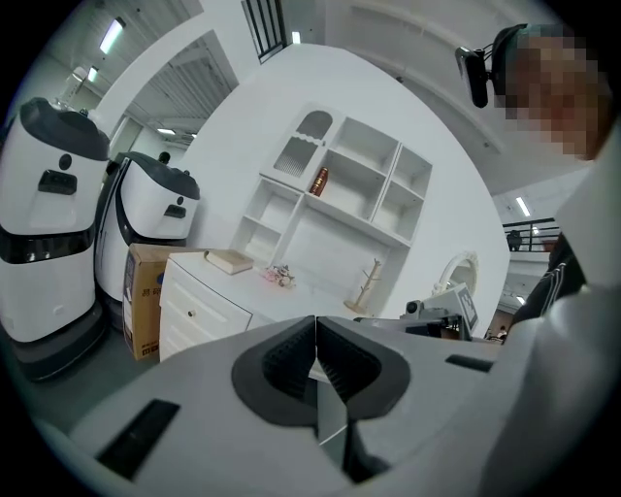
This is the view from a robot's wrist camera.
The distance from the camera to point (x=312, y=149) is 78.3 centimetres.
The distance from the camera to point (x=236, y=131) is 104.6 centimetres.
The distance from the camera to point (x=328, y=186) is 102.2 centimetres.
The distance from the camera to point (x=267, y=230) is 102.7 centimetres.
